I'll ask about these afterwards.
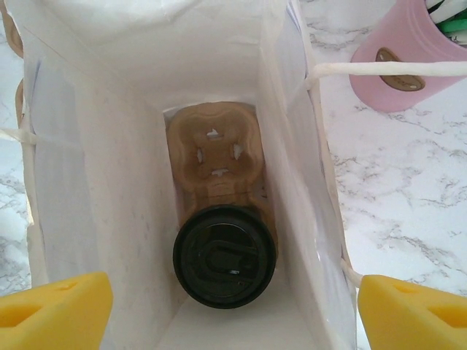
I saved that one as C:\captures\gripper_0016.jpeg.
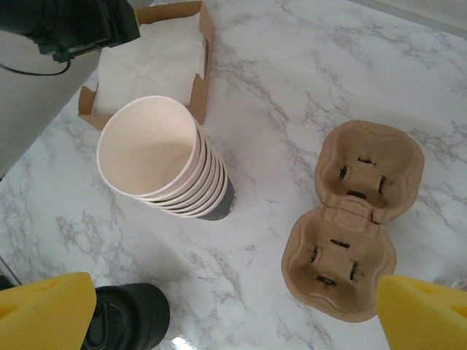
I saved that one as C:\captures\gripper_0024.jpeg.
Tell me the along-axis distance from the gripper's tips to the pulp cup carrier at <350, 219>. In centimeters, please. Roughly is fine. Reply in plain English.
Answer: Roughly 19cm ahead of the tips.
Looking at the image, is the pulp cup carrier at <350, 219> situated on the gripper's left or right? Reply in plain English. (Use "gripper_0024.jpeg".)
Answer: Hmm, right.
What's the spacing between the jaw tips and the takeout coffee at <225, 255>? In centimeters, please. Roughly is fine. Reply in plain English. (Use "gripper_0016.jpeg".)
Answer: About 14cm straight-line.
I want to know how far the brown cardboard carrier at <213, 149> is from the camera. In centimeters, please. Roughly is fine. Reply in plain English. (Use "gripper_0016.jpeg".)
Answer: Somewhere near 37cm.
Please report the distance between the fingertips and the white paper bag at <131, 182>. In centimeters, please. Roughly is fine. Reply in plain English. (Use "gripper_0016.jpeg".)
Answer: I'd put it at 15cm.
